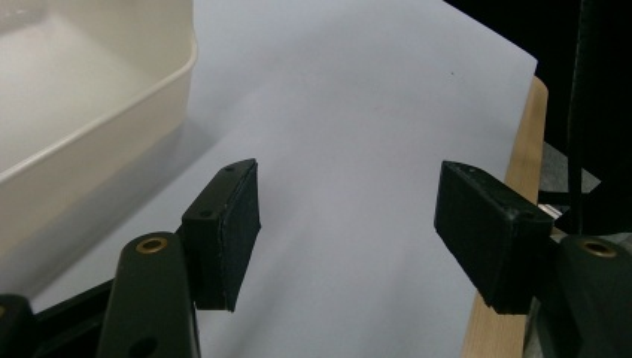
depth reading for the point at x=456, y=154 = 261 mm
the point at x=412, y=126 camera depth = 263 mm
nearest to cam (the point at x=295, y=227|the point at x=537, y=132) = the point at x=295, y=227
